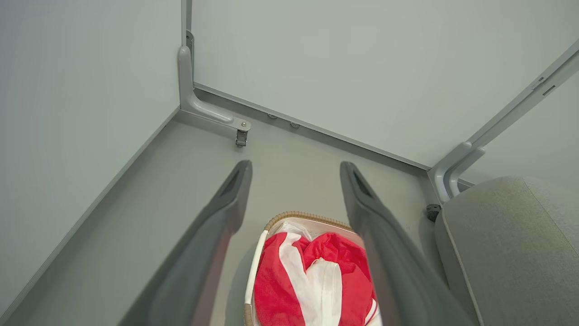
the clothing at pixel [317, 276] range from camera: 39.1 centimeters
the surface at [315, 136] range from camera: 87.0 centimeters
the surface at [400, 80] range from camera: 63.1 centimeters
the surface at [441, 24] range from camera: 52.2 centimeters
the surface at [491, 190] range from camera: 53.7 centimeters
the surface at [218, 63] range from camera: 66.2 centimeters
